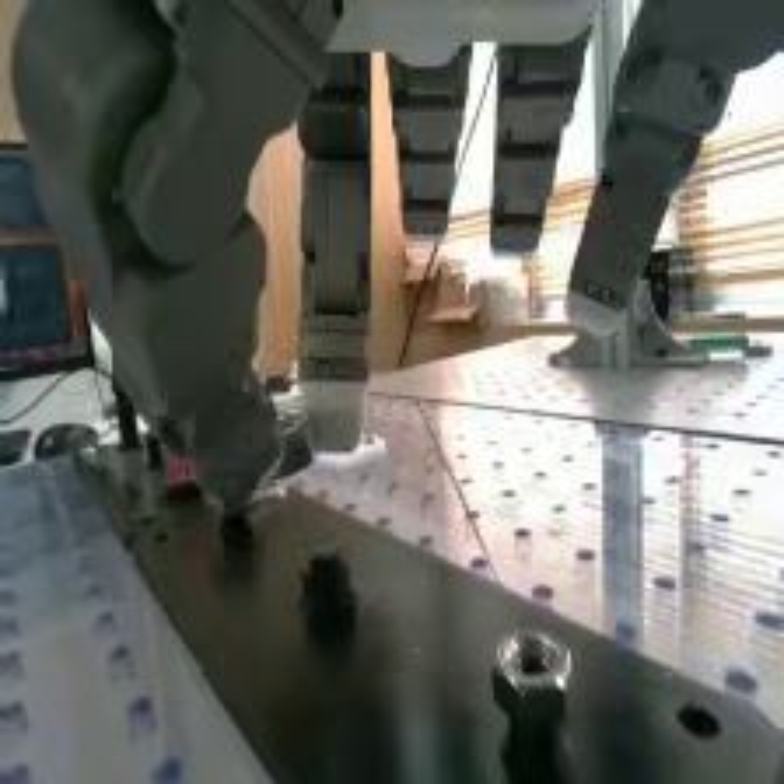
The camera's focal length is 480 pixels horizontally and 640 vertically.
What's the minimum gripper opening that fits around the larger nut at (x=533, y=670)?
~1.2 cm
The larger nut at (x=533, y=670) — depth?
~8.7 cm
